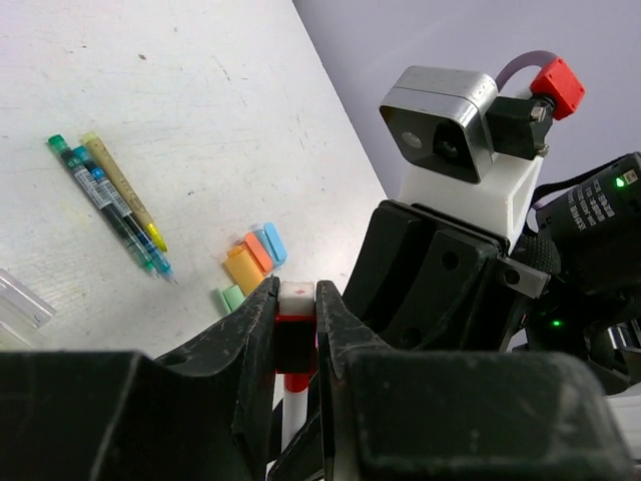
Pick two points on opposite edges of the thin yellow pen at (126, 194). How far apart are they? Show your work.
Actual size ≈ 10.4 cm
Edges: (87, 134), (164, 251)
Size in the image = sqrt((164 - 87)^2 + (251 - 134)^2) = 140 px
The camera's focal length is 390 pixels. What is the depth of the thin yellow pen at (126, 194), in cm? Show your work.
Distance from the camera = focal length * actual size / size in the image = 390 * 10.4 / 140 = 29.0 cm
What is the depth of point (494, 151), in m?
0.155
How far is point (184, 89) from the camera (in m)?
0.401
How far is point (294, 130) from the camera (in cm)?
53.7
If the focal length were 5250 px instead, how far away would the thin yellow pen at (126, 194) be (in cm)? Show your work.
Distance from the camera = focal length * actual size / size in the image = 5250 * 10.4 / 140 = 390.0 cm
